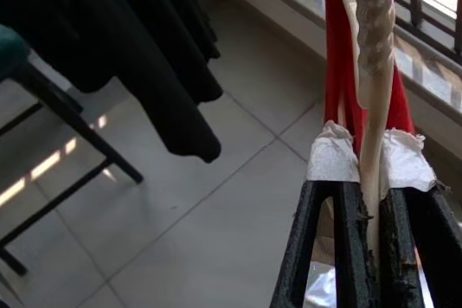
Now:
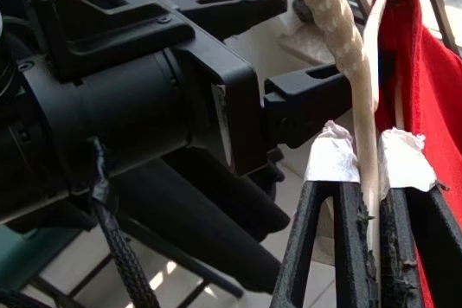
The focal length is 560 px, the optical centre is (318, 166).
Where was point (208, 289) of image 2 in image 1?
[106, 171]
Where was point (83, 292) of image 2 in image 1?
out of view
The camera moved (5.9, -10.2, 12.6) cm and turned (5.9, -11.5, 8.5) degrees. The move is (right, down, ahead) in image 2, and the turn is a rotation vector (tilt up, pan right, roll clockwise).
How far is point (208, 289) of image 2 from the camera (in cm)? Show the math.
Match in image 1: (106, 171)
Lens distortion: small
Without the rotation = (106, 171) rotated by (-5.9, 11.5, -8.5) degrees = (232, 249)
Disparity in y = 249 - 289 = -40 px
Pixels from centre = 249 - 166 = 83 px
Depth = (focal length · move down - pixels from centre · move ahead) / disparity = (560 · (-10.2) - 83 · 12.6) / (-40) = (-5712 - 1045.8) / (-40) = -6757.8 / (-40) = 168.9 cm
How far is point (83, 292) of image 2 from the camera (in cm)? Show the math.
Match in image 1: out of view, so can't triangulate
Depth ≈ 194.0 cm
